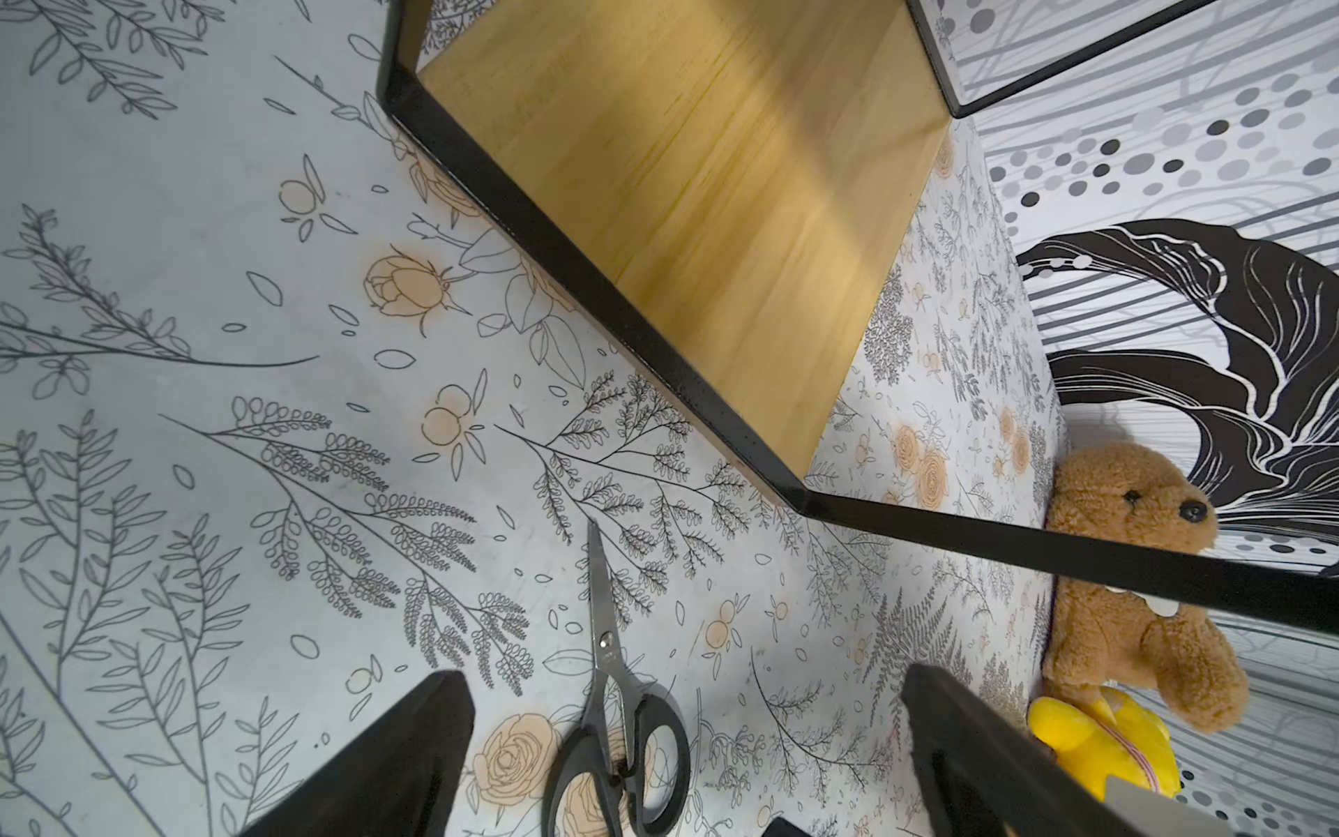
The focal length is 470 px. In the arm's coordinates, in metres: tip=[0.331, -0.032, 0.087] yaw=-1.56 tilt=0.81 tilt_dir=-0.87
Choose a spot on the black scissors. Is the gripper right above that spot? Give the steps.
Black scissors: at (648, 713)
Spot straight below the gripper: (531, 588)
Error right in the picture ≈ 0.045 m
Error up in the picture ≈ -0.053 m
Picture right, in the arm's axes = (cos(yaw), sin(yaw)) = (cos(-1.56), sin(-1.56)) = (0.011, -1.000)
Picture up, in the arm's axes = (-sin(yaw), cos(yaw)) = (1.000, 0.011)
Move = error right · picture right + error up · picture up = 0.045 · (0.011, -1.000) + (-0.053) · (1.000, 0.011) = (-0.053, -0.046) m
Goal = tip + move = (0.331, -0.032) + (-0.053, -0.046) = (0.278, -0.078) m
Length of the move = √((-0.053)² + (-0.046)²) = 0.070 m
Lined up (within 0.02 m)? 0.070 ≥ 0.02, so no
